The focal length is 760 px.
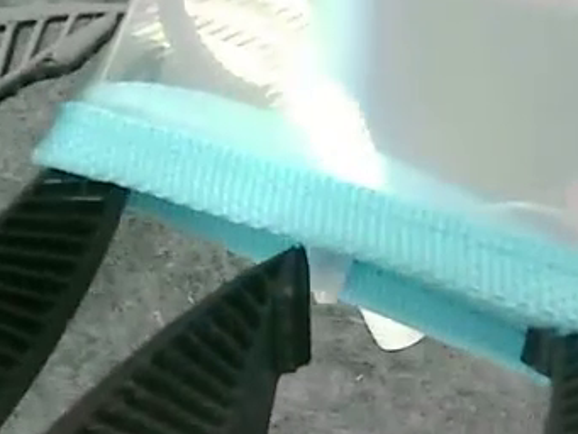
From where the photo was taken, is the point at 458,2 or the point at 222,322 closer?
the point at 222,322

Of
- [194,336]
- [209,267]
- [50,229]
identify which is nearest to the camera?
[194,336]

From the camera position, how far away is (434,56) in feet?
0.545

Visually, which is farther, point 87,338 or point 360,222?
point 87,338

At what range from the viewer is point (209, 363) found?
0.097m

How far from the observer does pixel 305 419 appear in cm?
27.0

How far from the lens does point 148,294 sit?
0.854ft

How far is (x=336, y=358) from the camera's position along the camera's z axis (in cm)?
26.1

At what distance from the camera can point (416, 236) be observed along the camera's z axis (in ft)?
0.334

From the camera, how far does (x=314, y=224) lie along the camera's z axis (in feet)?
0.344

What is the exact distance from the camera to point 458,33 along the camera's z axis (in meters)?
0.166

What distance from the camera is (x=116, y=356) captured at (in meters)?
0.270

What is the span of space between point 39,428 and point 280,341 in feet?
0.655

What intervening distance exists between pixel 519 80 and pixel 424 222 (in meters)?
0.079

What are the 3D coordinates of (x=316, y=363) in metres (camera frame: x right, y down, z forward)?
(0.009, 0.049, 0.262)

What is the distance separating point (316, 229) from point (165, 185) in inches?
0.92

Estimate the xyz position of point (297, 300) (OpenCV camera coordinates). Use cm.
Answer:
(0.1, 1.2, 11.2)

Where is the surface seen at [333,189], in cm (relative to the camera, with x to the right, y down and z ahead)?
(0.6, -0.4, 10.6)

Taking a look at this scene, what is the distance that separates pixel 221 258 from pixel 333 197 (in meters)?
0.151

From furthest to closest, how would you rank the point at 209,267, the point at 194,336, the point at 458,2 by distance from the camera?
the point at 209,267
the point at 458,2
the point at 194,336

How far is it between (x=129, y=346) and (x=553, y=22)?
0.174 m

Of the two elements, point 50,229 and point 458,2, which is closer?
point 50,229
